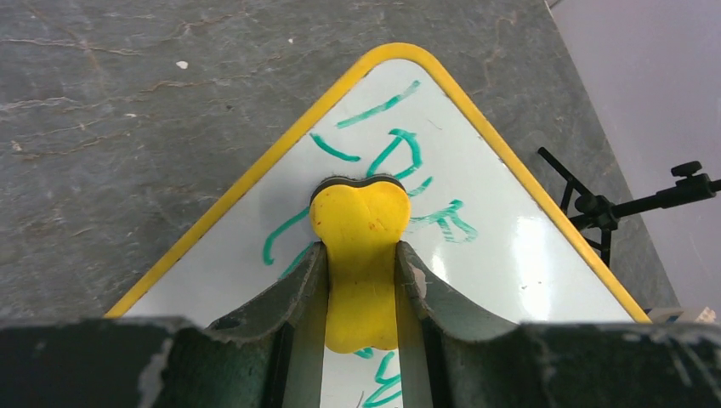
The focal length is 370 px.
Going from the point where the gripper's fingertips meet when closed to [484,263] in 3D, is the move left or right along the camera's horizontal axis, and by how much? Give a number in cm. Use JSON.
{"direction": "right", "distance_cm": 5.5}

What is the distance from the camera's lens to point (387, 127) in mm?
150

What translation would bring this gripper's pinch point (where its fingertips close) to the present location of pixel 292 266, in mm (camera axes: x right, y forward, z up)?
(-31, 13, -9)

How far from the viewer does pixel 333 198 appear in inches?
5.30

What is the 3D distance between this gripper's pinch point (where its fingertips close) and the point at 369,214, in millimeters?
20

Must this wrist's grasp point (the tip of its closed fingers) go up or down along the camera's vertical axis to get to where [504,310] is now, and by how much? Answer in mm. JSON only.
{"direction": "down", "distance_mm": 31}

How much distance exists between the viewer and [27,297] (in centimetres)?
18.6

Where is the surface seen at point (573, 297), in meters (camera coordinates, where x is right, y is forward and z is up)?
(0.096, 0.169, -0.043)

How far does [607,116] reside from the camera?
0.642 meters

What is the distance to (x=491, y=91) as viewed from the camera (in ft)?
1.537

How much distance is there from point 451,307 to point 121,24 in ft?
0.951

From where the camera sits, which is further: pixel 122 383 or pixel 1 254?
pixel 1 254

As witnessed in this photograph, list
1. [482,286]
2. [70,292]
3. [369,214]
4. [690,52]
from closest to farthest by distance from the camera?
[369,214], [482,286], [70,292], [690,52]

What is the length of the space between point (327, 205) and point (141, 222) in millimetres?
151

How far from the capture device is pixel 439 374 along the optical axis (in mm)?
58

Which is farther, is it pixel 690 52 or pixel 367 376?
pixel 690 52

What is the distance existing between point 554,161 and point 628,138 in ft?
0.904

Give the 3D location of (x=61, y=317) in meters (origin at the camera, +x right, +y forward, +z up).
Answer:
(-0.160, 0.190, -0.059)

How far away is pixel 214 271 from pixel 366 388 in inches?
3.59

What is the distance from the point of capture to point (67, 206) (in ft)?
0.673

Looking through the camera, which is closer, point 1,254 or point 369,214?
point 369,214

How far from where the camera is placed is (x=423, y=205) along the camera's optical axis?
158 millimetres

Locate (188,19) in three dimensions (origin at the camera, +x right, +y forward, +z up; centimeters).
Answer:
(-13.5, 27.6, 14.0)

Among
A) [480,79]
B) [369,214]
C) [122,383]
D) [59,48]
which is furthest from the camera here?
[480,79]

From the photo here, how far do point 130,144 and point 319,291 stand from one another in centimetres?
19.3

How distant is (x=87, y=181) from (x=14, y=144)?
0.127 feet

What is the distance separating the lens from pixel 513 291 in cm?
16.8
